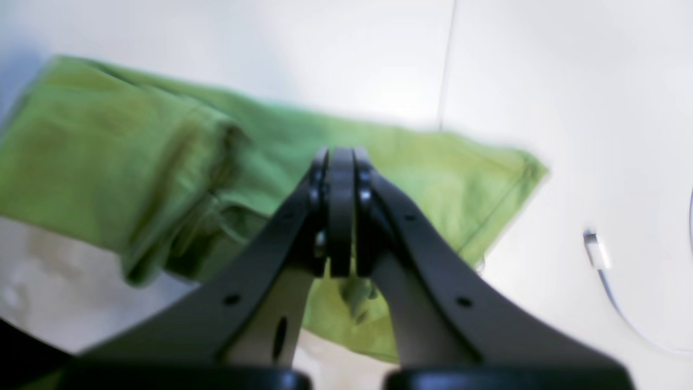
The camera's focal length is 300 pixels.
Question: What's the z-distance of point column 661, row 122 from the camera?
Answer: The camera is 213mm from point column 661, row 122.

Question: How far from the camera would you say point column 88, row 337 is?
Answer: It's about 271mm away.

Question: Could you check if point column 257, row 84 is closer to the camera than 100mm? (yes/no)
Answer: no

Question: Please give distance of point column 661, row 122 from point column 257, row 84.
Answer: Around 307mm.

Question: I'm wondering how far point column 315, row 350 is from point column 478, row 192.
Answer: Just about 183mm.

